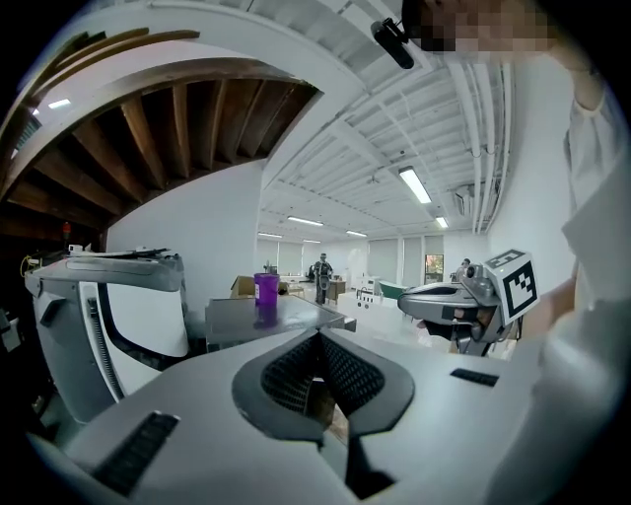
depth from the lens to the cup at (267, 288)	3 feet
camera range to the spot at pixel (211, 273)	5 feet
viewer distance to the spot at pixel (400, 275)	18 feet
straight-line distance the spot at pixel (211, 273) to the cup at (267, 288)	4 feet
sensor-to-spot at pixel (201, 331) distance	5 feet
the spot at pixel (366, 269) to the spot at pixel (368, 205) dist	11 feet
